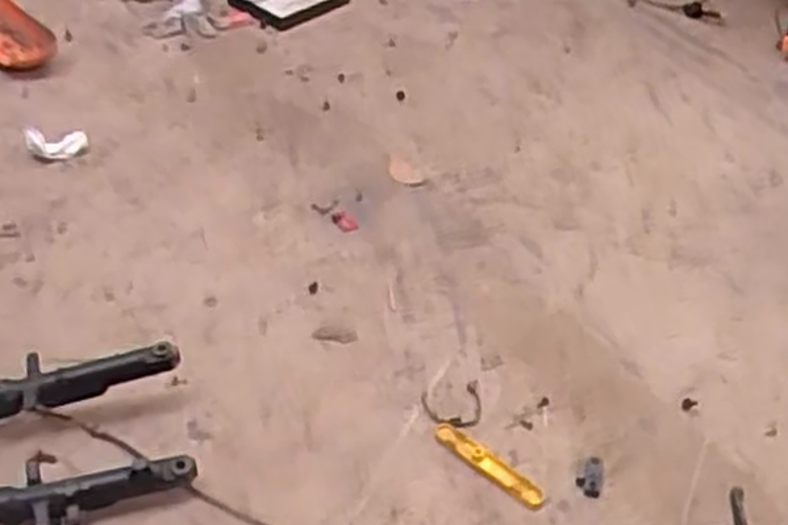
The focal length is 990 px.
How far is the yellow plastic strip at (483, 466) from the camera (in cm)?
117.0
